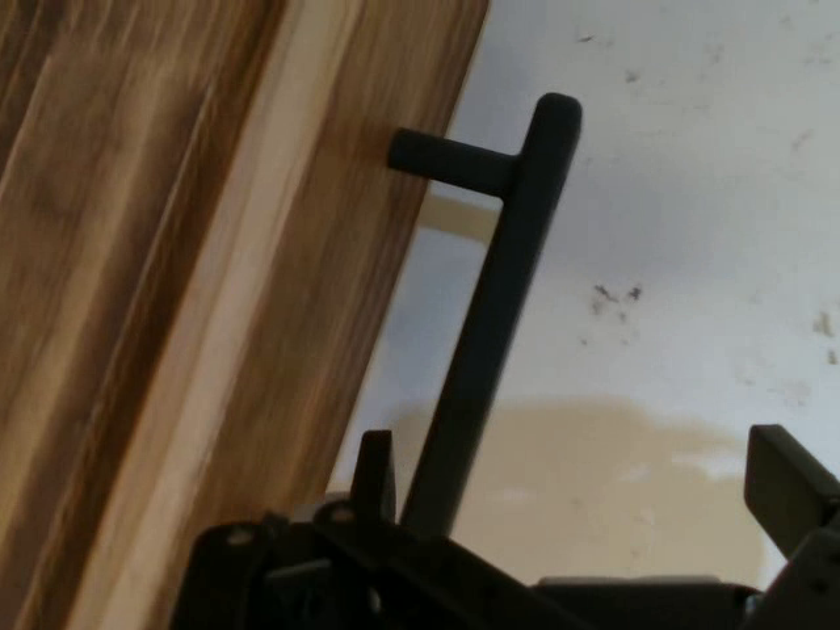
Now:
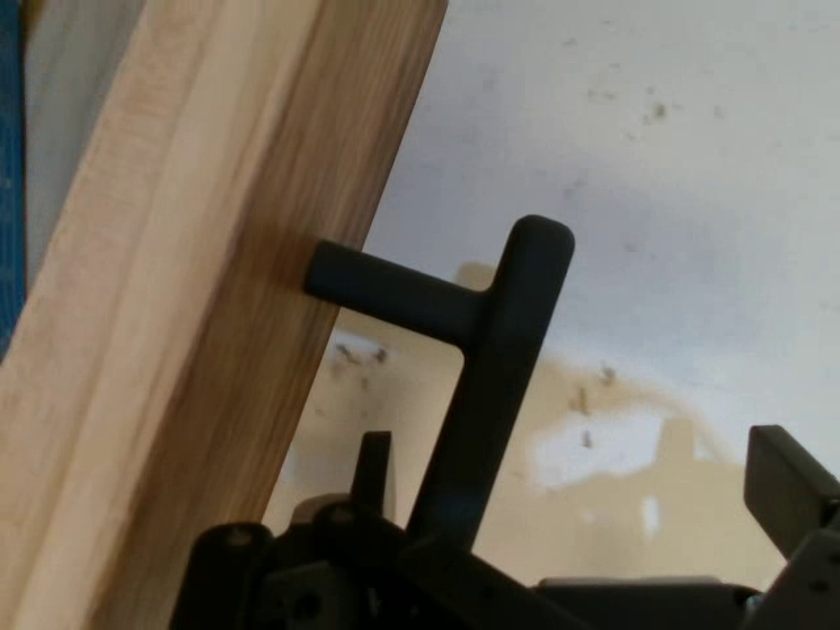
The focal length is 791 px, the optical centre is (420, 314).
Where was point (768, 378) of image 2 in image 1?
out of view
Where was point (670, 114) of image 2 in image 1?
out of view
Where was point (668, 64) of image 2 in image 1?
out of view
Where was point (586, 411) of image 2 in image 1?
[825, 332]
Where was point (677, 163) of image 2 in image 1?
out of view
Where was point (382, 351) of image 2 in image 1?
[636, 288]
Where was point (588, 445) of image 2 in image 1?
[829, 362]
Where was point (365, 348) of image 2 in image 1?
[620, 287]
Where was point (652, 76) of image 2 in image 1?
out of view
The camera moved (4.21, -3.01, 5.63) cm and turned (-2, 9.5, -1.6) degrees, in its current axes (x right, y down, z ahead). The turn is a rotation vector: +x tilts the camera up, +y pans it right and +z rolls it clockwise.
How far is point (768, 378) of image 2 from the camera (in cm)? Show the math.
Match in image 1: out of view, so can't triangulate
Depth ≈ 24.0 cm
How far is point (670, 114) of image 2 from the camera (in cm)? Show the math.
Match in image 1: out of view, so can't triangulate
Depth ≈ 25.1 cm
